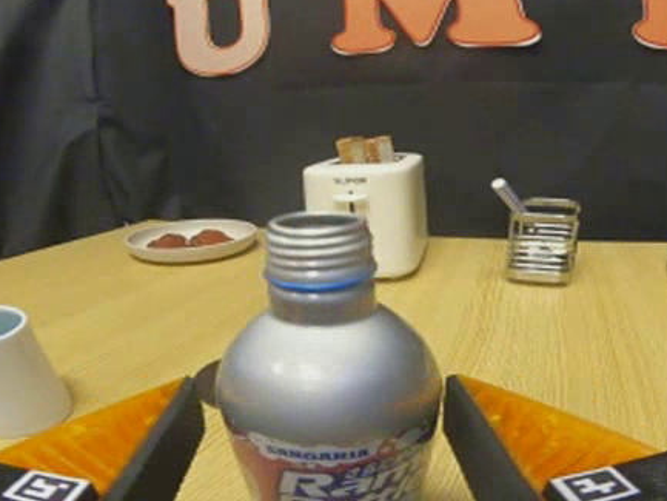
Distance of the bottle at (x=327, y=393) from the lens?
(A) 12 cm (B) 25 cm (C) 6 cm (D) 3 cm
Answer: (A)
I want the depth gap: how far behind the spot at (x=179, y=455) is the spot at (x=449, y=161)?
(A) 68 cm (B) 34 cm
Answer: (A)
depth of the tabletop at (x=666, y=363)
(A) 30 cm (B) 18 cm
Answer: (A)
The spot at (x=46, y=102) vs the spot at (x=553, y=167), which is nearer the lens?
(A) the spot at (x=553, y=167) (B) the spot at (x=46, y=102)
Answer: (A)
ok so the spot at (x=100, y=193) and the spot at (x=447, y=307), which one is further away from the camera in this shot
(A) the spot at (x=100, y=193) (B) the spot at (x=447, y=307)
Answer: (A)
